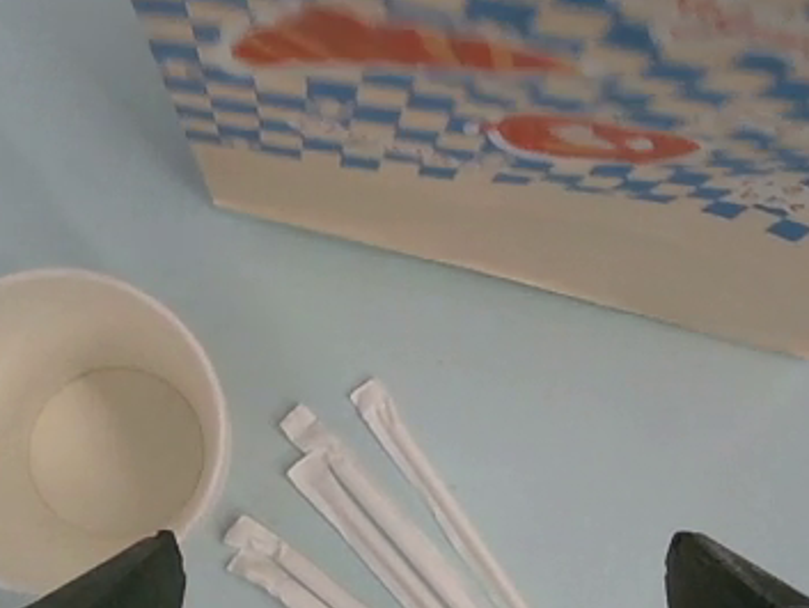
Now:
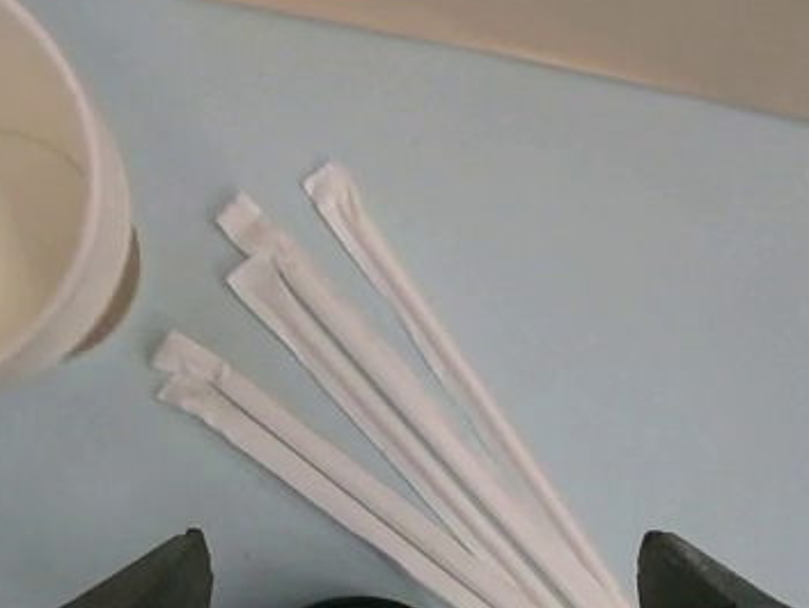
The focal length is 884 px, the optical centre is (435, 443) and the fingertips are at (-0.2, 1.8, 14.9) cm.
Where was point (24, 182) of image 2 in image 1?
[137, 405]
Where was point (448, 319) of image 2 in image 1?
[466, 504]
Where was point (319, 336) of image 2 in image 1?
[360, 517]
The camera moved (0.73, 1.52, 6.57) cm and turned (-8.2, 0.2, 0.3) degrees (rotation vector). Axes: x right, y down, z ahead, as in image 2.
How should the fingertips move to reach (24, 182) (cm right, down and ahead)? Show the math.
Match in image 1: (137, 405)
Lens distortion: small
Without the rotation = (137, 405) rotated by (8.2, -0.2, -0.3) degrees = (128, 278)
Disparity in x = 128 - 24 = 104 px
Pixels from centre = 128 - 435 = -307 px
Depth = (focal length * move right - pixels from centre * move ahead) / disparity = (884 * 0.73 - (-307) * 6.57) / 104 = (645.32 - (-2016.99)) / 104 = 2662.31 / 104 = 25.6 cm
Right of the camera = (x - centre x) * depth / focal length = (24 - 435) * 25.6 / 884 = -11.9 cm
Down from the camera = (y - centre y) * depth / focal length = (182 - 443) * 25.6 / 884 = -7.6 cm
From the fingertips = (right, down, depth) - fingertips = (-11.9, -7.6, 25.6) - (-0.2, 1.8, 14.9) = (-11.7, -9.4, 10.7) cm
If I closed now, would that point be between the fingertips? no
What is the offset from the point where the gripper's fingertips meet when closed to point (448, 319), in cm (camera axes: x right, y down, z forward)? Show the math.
Match in image 1: (466, 504)
Lens distortion: small
Without the rotation = (466, 504) rotated by (8.2, -0.2, -0.3) degrees = (463, 377)
Disparity in y = 377 - 319 = 58 px
Pixels from centre = 377 - 443 = -66 px
Depth = (focal length * move down - pixels from centre * move ahead) / disparity = (884 * 1.52 - (-66) * 6.57) / 58 = (1343.68 - (-433.62)) / 58 = 1777.3 / 58 = 30.6 cm
Right of the camera = (x - centre x) * depth / focal length = (448 - 435) * 30.6 / 884 = 0.5 cm
Down from the camera = (y - centre y) * depth / focal length = (319 - 443) * 30.6 / 884 = -4.3 cm
From the fingertips = (right, down, depth) - fingertips = (0.5, -4.3, 30.6) - (-0.2, 1.8, 14.9) = (0.7, -6.1, 15.7) cm
If I closed now, would that point be between the fingertips? no
